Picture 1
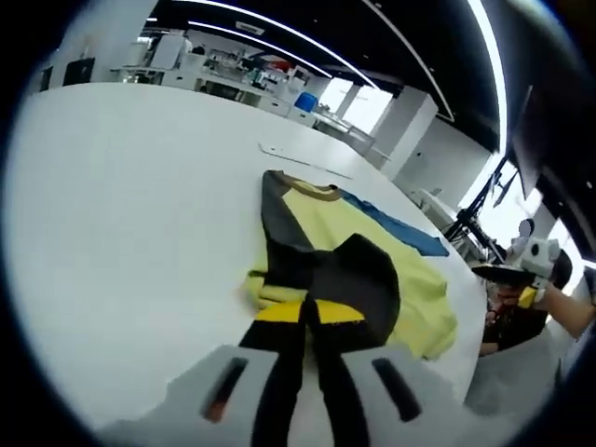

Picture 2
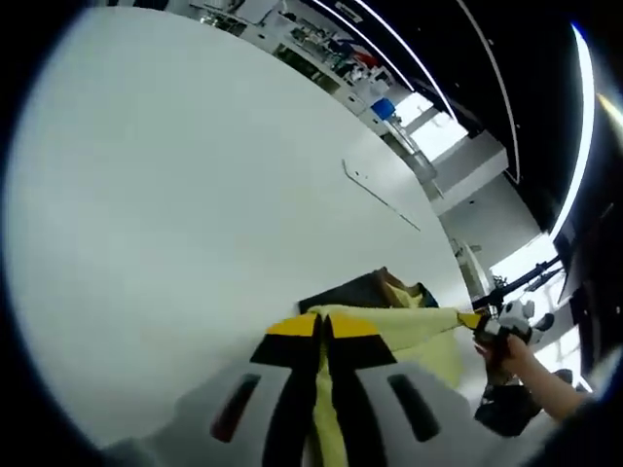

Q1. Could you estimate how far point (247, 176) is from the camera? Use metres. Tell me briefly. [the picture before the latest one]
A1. Around 0.288 m.

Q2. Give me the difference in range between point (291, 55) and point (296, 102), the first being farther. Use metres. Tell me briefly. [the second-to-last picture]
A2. Something like 2.867 m.

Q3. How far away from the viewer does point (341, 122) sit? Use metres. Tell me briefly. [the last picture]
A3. Depth: 0.564 m.

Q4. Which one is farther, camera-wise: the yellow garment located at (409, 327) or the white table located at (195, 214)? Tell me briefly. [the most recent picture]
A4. The yellow garment.

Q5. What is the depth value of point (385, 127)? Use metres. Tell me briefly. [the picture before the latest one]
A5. I'd estimate 4.150 m.

